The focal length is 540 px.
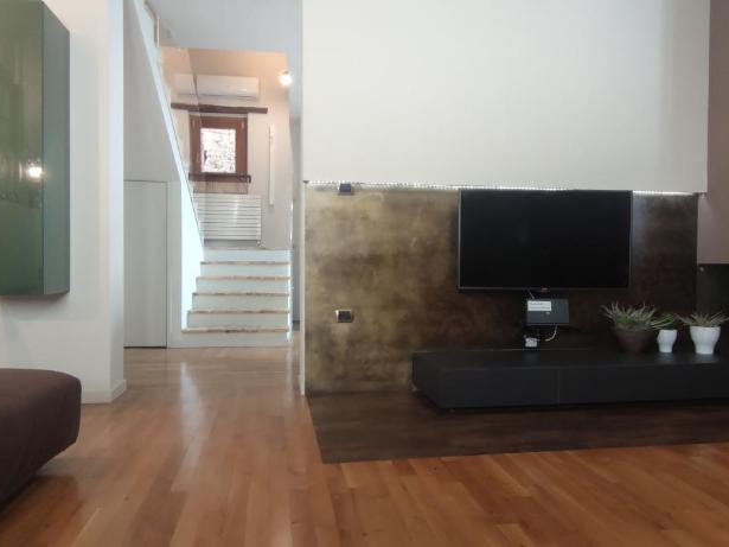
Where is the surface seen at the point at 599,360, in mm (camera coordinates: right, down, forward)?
(1531, 565, 3540)

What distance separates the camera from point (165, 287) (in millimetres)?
6277

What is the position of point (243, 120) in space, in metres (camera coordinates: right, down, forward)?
(-2.02, -2.55, 9.11)

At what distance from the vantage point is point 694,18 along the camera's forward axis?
4.07 metres

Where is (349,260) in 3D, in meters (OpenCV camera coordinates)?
(-0.11, -0.09, 3.86)

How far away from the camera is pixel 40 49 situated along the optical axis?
320cm

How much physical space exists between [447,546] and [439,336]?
2.23 metres

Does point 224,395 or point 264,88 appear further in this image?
point 264,88

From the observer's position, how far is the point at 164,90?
571cm

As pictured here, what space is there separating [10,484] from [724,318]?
447 centimetres

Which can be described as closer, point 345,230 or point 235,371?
point 345,230

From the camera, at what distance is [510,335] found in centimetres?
401

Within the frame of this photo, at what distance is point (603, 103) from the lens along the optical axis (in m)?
4.00

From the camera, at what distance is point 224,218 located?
329 inches

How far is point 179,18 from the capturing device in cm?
534

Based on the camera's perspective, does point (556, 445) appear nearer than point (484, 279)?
Yes

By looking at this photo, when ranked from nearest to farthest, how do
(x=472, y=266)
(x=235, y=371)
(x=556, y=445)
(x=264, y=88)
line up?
(x=556, y=445) < (x=472, y=266) < (x=235, y=371) < (x=264, y=88)

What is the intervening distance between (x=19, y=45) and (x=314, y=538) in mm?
3164

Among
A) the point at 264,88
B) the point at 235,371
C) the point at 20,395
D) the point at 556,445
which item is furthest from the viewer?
the point at 264,88

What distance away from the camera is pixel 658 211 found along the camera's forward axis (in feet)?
13.6

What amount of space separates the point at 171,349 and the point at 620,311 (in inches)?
182

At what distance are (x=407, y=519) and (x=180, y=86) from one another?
7.63m

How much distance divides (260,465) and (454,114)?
266 centimetres
